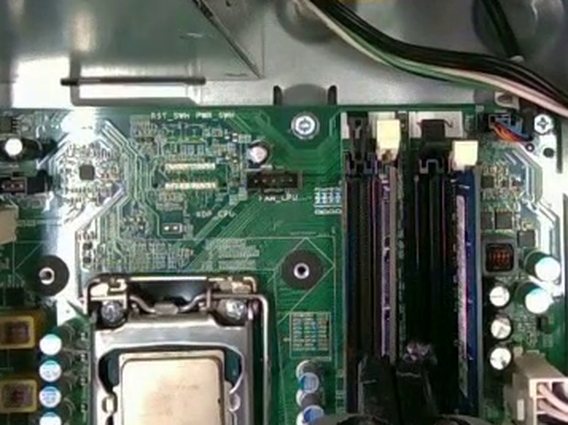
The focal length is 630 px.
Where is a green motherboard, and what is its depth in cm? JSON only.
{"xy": [213, 194], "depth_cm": 18.9}
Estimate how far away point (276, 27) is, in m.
0.201
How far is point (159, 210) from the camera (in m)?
0.188
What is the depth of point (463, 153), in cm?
17.2
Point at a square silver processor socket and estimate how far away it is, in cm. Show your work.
Position in the image: (171, 400)
Endpoints: (121, 409), (223, 406)
Apparent span = √((223 - 121)² + (409 - 406)²) = 102 px
Real span ≈ 2.9 cm
Depth = focal length × real span / apparent span = 630 × 2.9 / 102 = 17.9 cm
